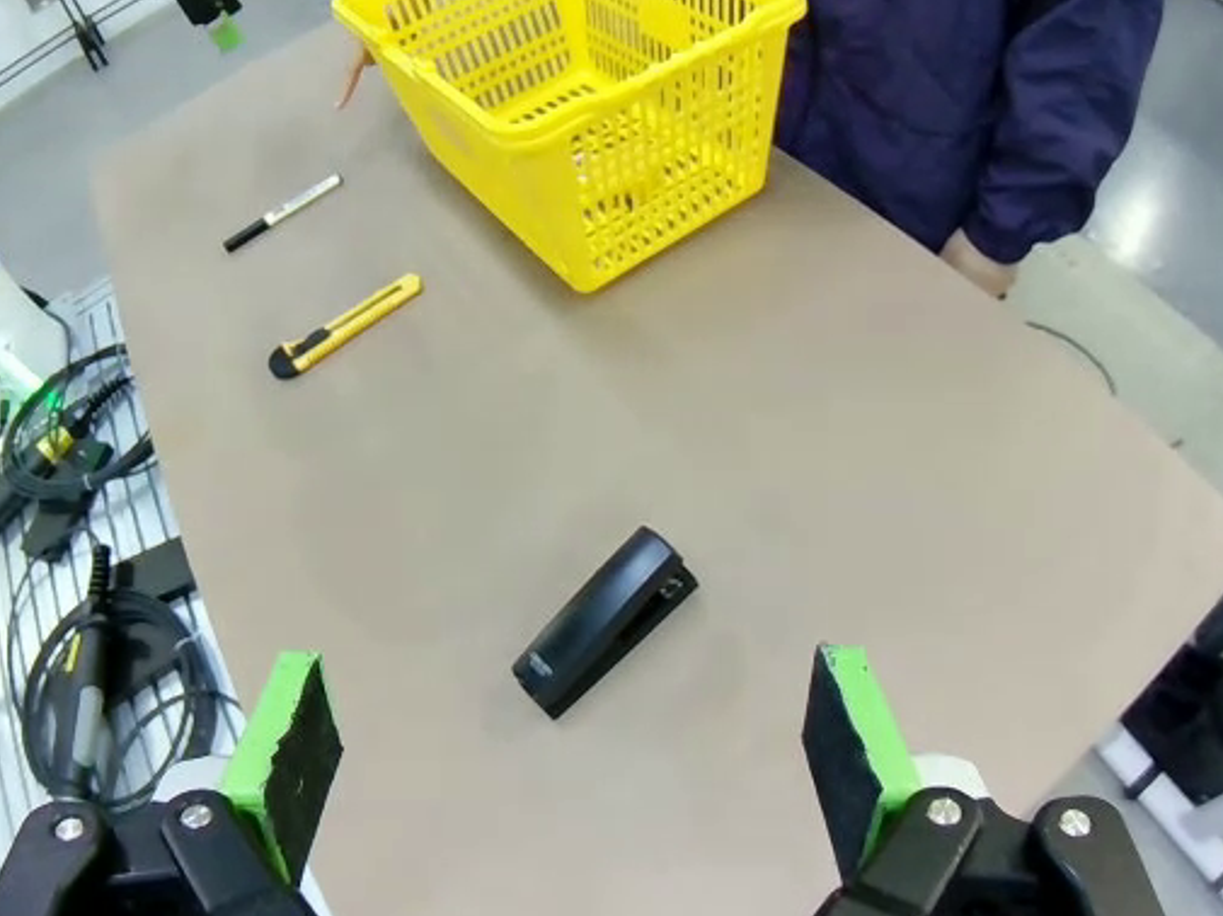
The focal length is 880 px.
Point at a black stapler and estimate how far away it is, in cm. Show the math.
Location: (645, 580)
Edges: (530, 695), (674, 551)
Size in pixels = √((674 - 530)² + (695 - 551)²) = 204 px
True size ≈ 11.3 cm
Depth = focal length × true size / size in pixels = 880 × 11.3 / 204 = 48.7 cm
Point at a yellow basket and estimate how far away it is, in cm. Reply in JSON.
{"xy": [582, 59], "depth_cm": 85.6}
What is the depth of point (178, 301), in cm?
80.1
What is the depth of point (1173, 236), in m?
1.71
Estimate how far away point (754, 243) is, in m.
0.68
